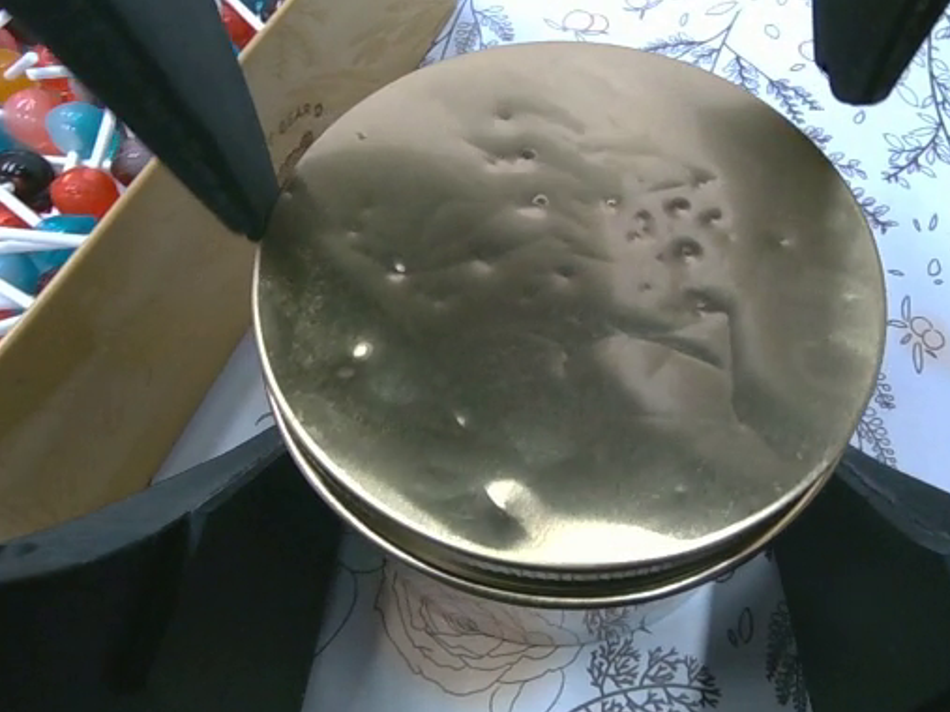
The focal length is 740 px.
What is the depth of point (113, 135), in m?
0.174
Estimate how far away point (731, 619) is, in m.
0.136
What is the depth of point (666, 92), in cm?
10.7
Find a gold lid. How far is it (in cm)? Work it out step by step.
Position in the image: (570, 298)
Edges: (255, 311), (883, 311)
Size in pixels = 883 - 255 = 628 px
Real size ~ 7.7 cm
Depth = focal length * real size / size in pixels = 740 * 7.7 / 628 = 9.1 cm
